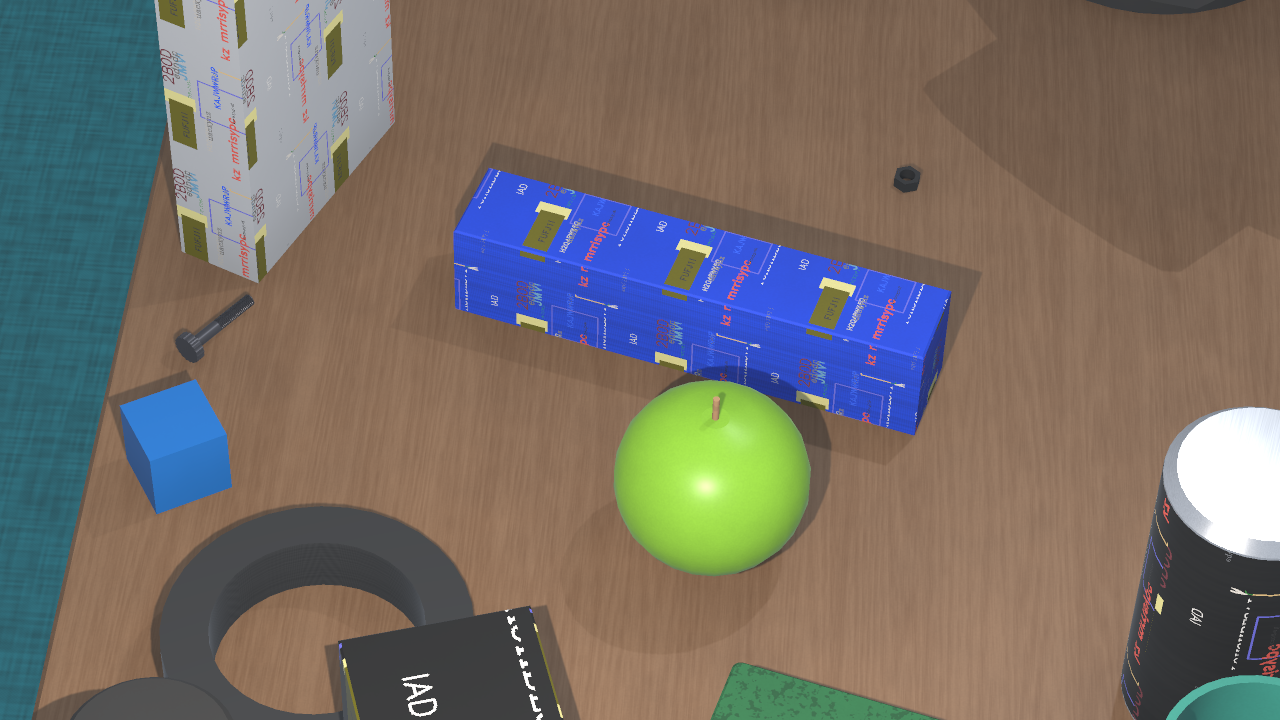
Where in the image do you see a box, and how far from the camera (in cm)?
(701, 300), 131.1 cm

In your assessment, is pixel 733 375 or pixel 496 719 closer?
pixel 496 719

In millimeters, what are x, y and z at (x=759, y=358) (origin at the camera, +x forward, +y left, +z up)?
(1323, -45, 1)

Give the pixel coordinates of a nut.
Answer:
(906, 174)

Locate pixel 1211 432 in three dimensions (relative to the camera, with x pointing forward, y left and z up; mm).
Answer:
(1167, -190, -24)

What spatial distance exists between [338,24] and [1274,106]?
39.3 centimetres

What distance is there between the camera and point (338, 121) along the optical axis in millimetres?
1382

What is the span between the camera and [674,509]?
1235mm

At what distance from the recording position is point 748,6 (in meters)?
1.486

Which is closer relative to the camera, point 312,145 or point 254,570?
point 254,570

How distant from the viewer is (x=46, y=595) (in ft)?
7.598

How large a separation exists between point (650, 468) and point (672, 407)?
0.025 meters

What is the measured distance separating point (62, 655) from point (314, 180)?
0.771 feet

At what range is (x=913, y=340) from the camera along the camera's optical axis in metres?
1.298

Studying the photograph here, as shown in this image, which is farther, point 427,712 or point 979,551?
point 979,551

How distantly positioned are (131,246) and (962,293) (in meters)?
1.259

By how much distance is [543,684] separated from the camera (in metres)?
1.128

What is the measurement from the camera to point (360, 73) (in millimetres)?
1384

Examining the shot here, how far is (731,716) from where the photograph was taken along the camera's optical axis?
119.4 cm
